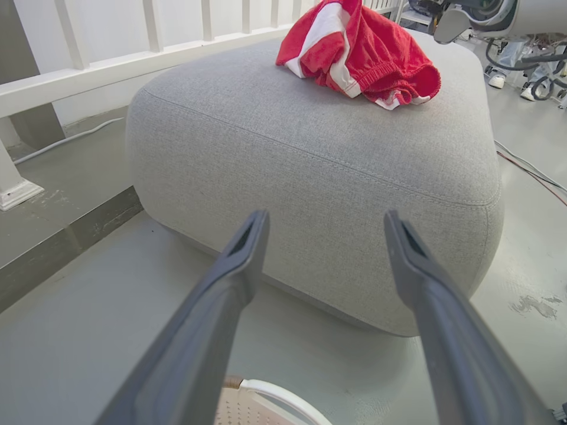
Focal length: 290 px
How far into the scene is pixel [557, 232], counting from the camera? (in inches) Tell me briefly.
It's 29.2 in away.

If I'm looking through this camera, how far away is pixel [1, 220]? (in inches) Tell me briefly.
I'd estimate 20.3 in.

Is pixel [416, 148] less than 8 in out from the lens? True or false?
false

